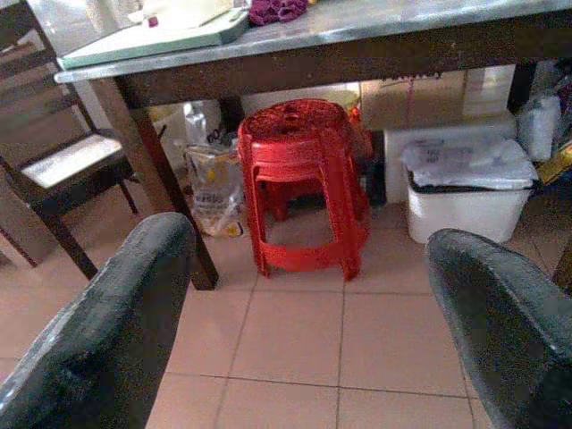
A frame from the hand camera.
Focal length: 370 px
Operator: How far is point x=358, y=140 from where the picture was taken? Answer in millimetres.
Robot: Approximately 1204 millimetres.
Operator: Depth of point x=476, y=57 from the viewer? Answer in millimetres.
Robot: Approximately 573 millimetres.
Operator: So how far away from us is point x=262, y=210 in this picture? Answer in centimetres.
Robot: Its depth is about 100.2 centimetres.
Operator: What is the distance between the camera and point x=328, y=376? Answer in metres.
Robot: Depth: 0.869 metres.
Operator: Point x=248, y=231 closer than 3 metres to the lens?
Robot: Yes
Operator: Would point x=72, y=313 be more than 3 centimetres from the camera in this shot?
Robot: Yes
